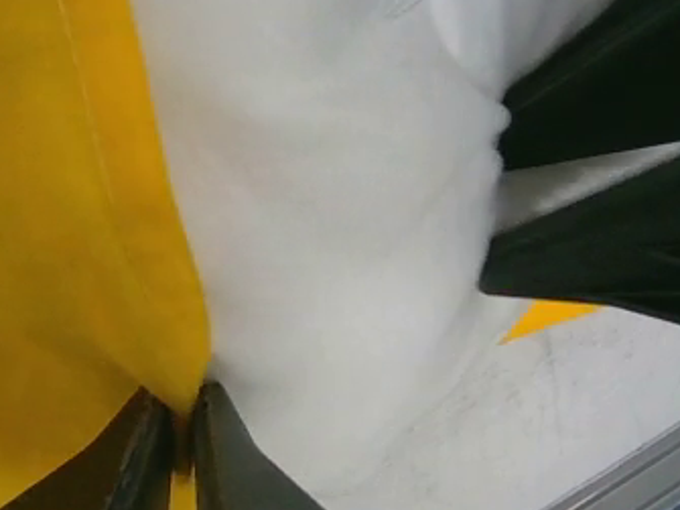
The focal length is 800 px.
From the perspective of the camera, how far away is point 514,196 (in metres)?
0.183

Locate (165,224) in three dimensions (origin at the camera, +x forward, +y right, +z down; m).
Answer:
(0.140, -0.031, -0.005)

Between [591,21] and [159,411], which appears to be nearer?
[159,411]

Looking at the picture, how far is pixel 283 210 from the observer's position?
0.142m

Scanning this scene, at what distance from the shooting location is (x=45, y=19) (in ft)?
0.419

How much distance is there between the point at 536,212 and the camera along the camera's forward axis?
18.8 cm

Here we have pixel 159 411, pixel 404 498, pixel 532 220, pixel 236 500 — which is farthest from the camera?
pixel 404 498

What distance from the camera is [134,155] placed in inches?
5.34

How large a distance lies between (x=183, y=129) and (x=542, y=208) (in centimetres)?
9.1

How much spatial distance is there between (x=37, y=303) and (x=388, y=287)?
6.9 centimetres

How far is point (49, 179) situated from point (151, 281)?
0.026m

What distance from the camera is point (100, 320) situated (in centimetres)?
14.7

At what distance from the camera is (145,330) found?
0.474 ft

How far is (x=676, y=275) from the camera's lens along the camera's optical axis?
169 mm

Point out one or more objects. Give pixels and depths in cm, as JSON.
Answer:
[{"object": "pillow", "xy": [321, 116], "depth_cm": 13.7}]

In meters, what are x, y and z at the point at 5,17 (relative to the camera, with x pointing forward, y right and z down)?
(0.128, -0.055, -0.040)

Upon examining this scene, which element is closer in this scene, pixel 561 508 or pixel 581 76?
pixel 581 76
